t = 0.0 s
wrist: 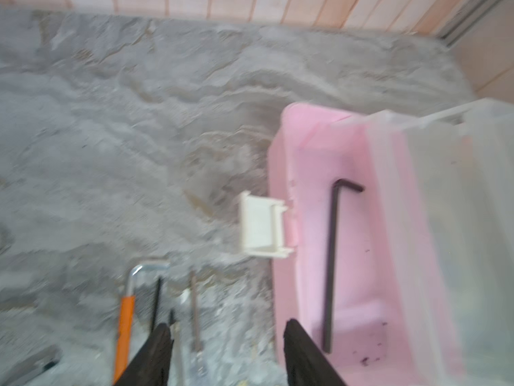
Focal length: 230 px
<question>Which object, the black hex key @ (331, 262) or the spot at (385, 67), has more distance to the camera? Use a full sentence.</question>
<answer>Checking the black hex key @ (331, 262) against the spot at (385, 67), the farther from the camera turns out to be the spot at (385, 67).</answer>
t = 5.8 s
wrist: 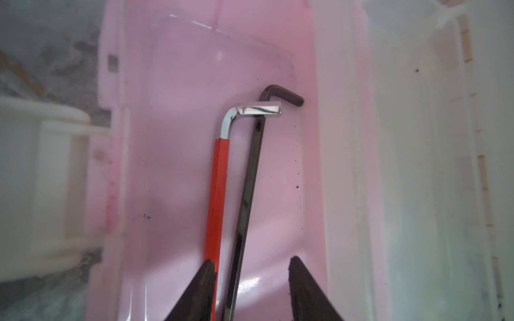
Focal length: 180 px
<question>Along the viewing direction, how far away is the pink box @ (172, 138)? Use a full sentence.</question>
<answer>In this image, the depth of the pink box @ (172, 138) is roughly 133 mm.</answer>
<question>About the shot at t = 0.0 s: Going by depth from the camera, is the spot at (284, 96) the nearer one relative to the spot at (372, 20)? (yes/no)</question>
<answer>Yes.</answer>
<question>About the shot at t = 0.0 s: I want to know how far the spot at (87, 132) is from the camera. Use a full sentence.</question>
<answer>The image puts the spot at (87, 132) at a depth of 246 mm.</answer>
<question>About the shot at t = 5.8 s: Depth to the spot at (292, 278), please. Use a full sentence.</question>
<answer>By my estimate, the spot at (292, 278) is 86 mm from the camera.</answer>
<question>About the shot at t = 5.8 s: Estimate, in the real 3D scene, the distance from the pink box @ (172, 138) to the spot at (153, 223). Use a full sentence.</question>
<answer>The distance separating the pink box @ (172, 138) and the spot at (153, 223) is roughly 57 mm.</answer>
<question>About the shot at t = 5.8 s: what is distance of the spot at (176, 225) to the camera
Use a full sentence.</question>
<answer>The depth of the spot at (176, 225) is 130 mm.</answer>
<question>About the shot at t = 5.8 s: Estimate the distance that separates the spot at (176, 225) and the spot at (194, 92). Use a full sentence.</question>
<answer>The 3D distance between the spot at (176, 225) and the spot at (194, 92) comes to 96 mm.</answer>
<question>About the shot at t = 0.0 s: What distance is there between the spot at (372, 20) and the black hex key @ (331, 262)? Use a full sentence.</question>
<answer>Measured point to point, the spot at (372, 20) and the black hex key @ (331, 262) are 494 mm apart.</answer>
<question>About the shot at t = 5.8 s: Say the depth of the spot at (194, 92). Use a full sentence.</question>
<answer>From the lens, the spot at (194, 92) is about 141 mm away.</answer>
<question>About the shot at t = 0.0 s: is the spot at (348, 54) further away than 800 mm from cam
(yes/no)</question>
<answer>No.</answer>
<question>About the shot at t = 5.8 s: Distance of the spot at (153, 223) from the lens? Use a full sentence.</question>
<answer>The spot at (153, 223) sits 126 mm from the camera.</answer>
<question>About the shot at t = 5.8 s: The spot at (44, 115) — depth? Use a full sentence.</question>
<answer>The depth of the spot at (44, 115) is 108 mm.</answer>
